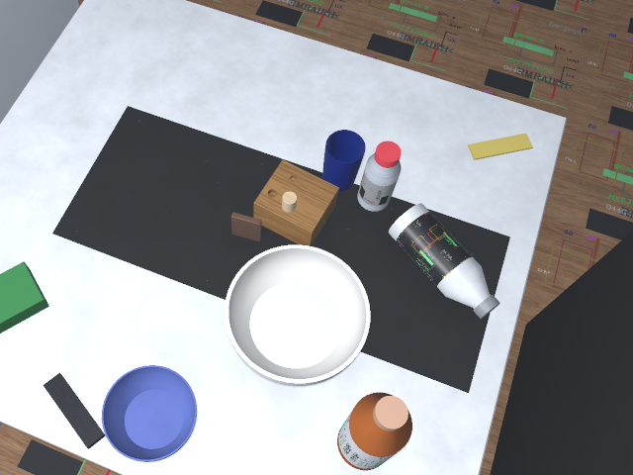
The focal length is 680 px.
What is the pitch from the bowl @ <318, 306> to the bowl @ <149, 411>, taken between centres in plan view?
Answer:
20.0 cm
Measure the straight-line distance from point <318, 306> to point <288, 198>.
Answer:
13.8 cm
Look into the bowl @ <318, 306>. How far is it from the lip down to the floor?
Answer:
4.8 cm
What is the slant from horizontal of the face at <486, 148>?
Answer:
0 deg
